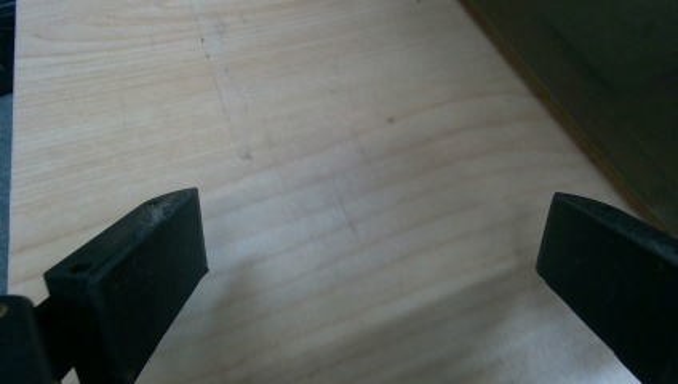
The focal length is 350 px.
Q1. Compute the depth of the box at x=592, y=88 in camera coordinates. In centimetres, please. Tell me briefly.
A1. That's 13.7cm.

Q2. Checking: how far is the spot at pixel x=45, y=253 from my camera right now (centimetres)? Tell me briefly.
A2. 11.0cm from the camera.

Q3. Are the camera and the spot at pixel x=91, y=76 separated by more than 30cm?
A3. no

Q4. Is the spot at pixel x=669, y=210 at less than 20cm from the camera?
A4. yes

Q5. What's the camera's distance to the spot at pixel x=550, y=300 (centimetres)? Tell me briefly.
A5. Its depth is about 10.3cm.

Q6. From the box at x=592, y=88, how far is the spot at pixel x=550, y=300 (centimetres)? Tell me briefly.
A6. Roughly 8.9cm.

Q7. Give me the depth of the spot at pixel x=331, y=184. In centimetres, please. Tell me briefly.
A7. 12.0cm.

